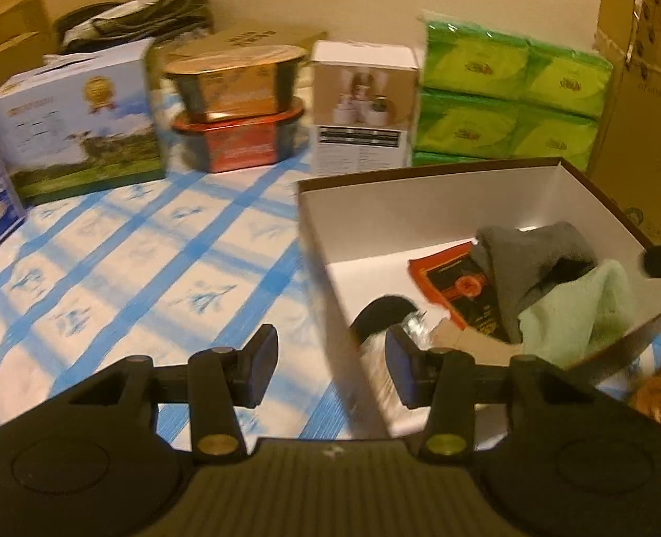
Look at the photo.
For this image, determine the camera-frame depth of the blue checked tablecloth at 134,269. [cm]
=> 42.8
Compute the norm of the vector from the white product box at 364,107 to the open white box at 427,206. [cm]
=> 16.3
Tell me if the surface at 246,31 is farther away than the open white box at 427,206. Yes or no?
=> yes
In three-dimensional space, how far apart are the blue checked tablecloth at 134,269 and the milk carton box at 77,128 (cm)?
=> 24.4
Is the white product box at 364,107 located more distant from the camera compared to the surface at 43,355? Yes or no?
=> yes
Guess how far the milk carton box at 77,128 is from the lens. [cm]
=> 45.5
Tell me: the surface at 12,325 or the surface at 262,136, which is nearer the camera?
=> surface at 12,325
